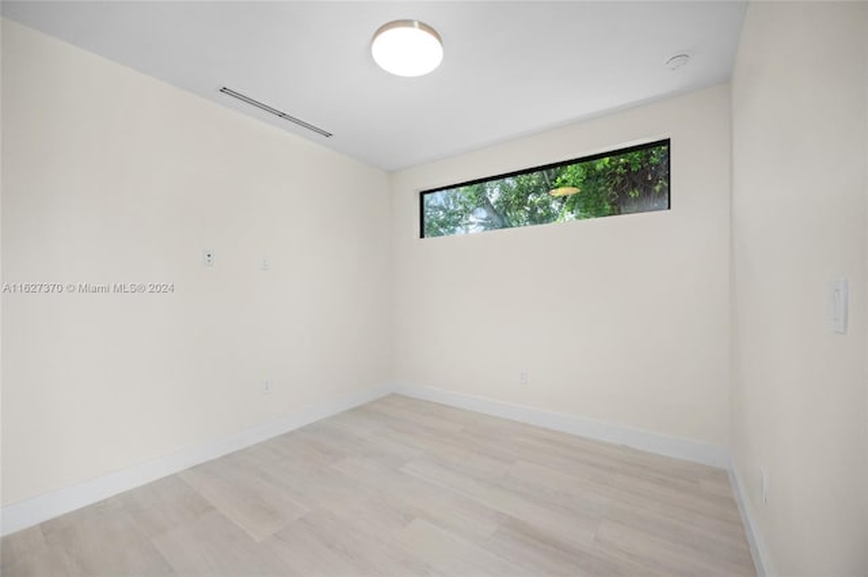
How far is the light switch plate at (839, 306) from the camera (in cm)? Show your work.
Edges: (839, 279), (839, 334)
Physical size ~ 12.8 cm
Size in the image = 334 - 279 = 55 px
Focal length ~ 340 px
Depth = focal length * physical size / size in the image = 340 * 12.8 / 55 = 79.1 cm
